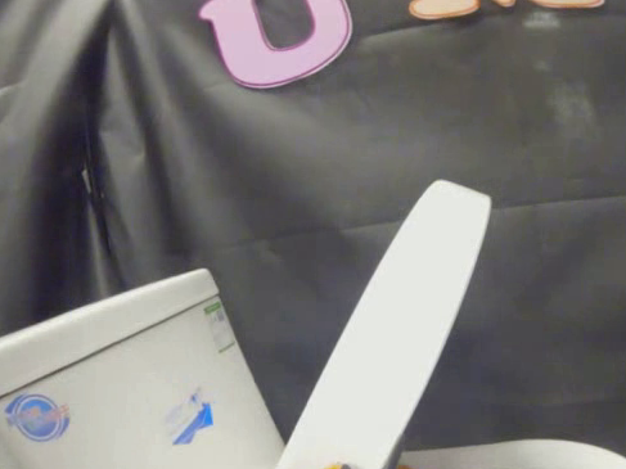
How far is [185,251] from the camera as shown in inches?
33.35

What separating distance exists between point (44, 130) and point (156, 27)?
1.335ft

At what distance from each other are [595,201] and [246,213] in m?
0.616

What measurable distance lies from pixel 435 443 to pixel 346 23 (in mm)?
940

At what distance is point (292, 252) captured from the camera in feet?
2.546

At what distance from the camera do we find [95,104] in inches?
31.42

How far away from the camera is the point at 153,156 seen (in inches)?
32.67

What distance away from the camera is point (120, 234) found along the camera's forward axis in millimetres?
772

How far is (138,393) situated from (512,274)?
56.9 centimetres

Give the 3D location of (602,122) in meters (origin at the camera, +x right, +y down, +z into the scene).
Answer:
(0.439, -0.229, 0.534)

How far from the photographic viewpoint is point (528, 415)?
2.058ft

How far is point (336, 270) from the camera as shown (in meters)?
0.745

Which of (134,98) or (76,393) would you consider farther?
(134,98)

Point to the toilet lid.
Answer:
[390, 341]

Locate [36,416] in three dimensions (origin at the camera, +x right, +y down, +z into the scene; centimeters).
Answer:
(-22.1, 14.4, 24.4)

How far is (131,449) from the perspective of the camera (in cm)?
30.8

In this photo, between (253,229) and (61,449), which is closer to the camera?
(61,449)

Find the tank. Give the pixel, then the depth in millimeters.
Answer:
(113, 418), 308 millimeters

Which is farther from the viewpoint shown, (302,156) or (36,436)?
(302,156)
